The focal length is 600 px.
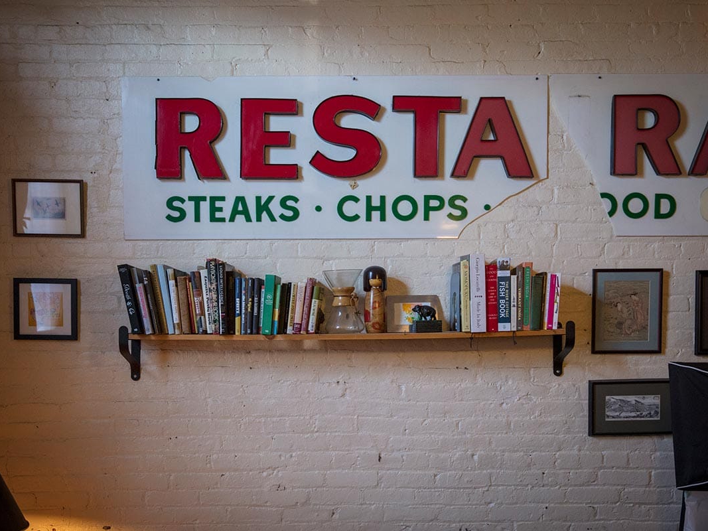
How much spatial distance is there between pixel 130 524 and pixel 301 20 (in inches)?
88.4

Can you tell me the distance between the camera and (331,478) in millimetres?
2516

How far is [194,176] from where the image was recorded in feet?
8.25

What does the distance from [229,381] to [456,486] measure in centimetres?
105

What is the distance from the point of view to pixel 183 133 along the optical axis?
8.25ft

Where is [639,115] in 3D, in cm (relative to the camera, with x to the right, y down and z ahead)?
(121, -64, 256)

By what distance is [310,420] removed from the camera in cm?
252

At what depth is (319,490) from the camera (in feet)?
8.25

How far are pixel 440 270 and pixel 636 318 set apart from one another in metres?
0.86

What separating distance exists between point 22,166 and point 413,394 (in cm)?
192

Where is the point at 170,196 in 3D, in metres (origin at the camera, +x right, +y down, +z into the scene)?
(-0.77, -0.29, 2.51)

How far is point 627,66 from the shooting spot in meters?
2.57

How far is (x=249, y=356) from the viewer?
2526mm

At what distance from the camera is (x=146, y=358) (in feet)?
8.27

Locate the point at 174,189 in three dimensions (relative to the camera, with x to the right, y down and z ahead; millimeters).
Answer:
(-758, -321, 2514)

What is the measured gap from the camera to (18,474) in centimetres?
248

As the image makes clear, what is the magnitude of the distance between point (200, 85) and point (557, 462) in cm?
219

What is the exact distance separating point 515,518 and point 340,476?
0.76 m
